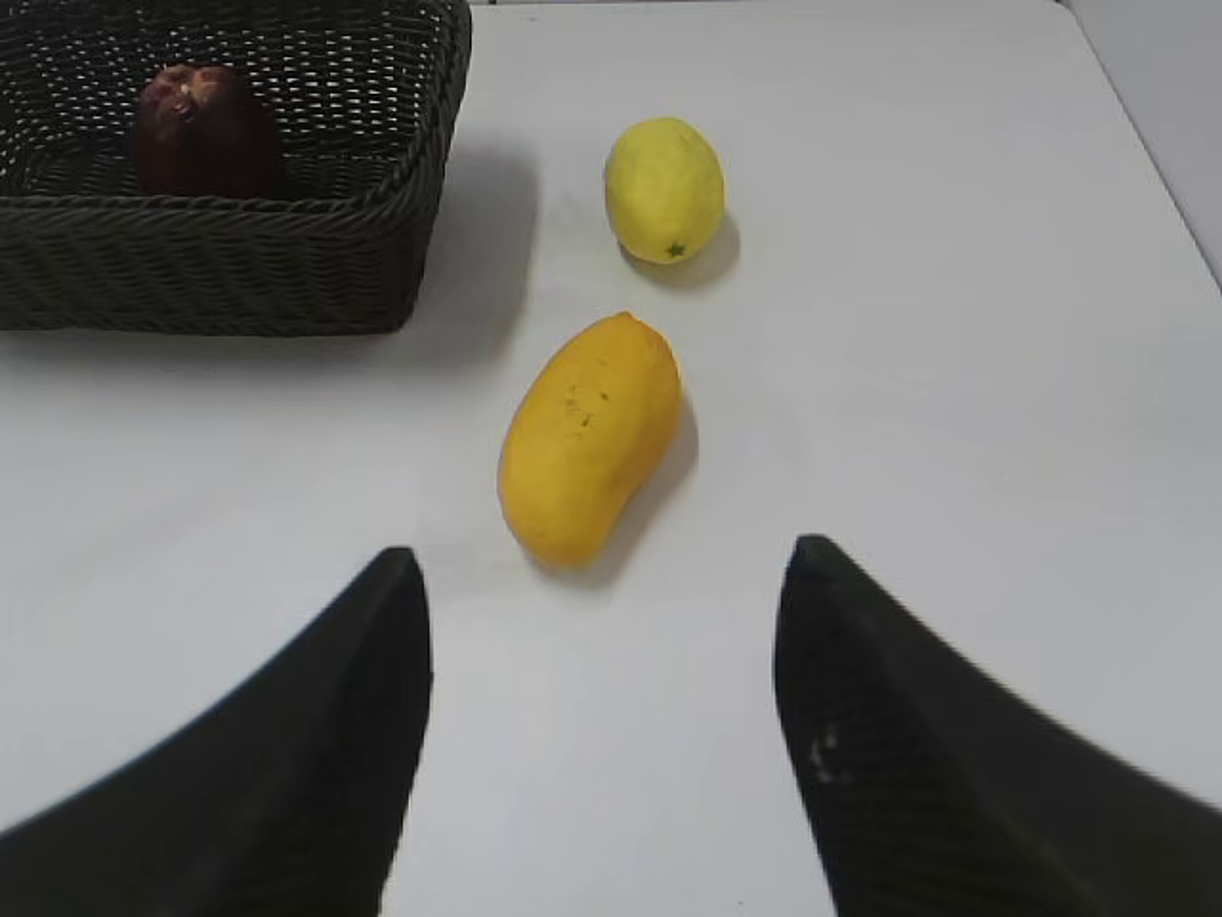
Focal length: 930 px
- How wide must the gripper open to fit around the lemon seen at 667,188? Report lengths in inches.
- 2.3in
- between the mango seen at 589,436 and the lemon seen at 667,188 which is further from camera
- the lemon
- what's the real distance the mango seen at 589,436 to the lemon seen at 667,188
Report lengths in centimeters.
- 14.8cm
